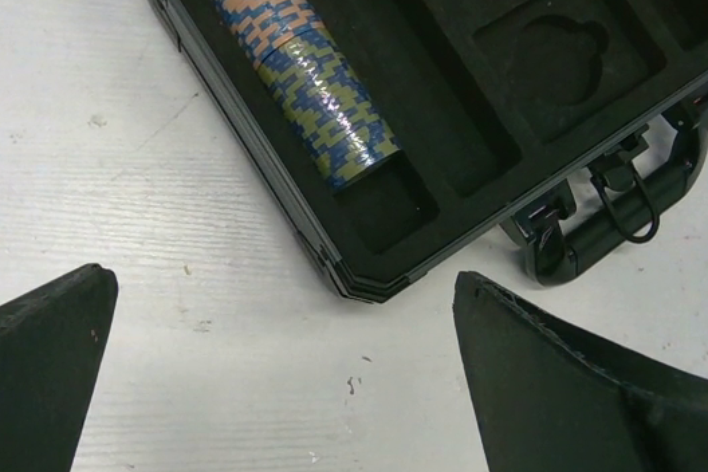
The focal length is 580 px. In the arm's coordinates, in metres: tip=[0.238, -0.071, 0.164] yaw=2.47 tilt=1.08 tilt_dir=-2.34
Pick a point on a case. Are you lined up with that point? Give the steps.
Case: at (543, 12)
Spot straight below the gripper: (238, 303)
Error right in the image ~ 0.157 m
Error up in the image ~ 0.155 m
Image right, in the arm's axes = (cos(yaw), sin(yaw)) = (cos(2.47), sin(2.47)) = (-0.783, 0.622)
Image up, in the arm's axes = (-sin(yaw), cos(yaw)) = (-0.622, -0.783)
Move = error right * image right + error up * image up = 0.157 * (-0.783, 0.622) + 0.155 * (-0.622, -0.783) = (-0.219, -0.024) m
Goal = tip + move = (0.238, -0.071) + (-0.219, -0.024) = (0.019, -0.095) m
Distance to move = sqrt((-0.219)**2 + (-0.024)**2) = 0.220 m
Lined up (within 0.02 m)? 0.220 >= 0.02, so no
